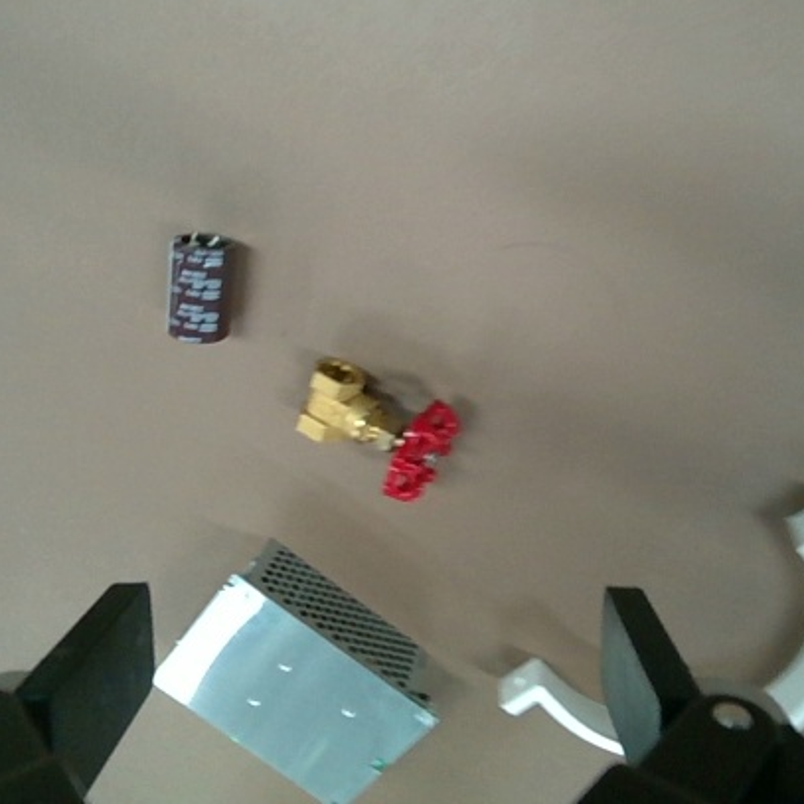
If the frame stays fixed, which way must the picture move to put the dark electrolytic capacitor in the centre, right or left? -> right
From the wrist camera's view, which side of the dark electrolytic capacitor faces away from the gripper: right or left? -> left
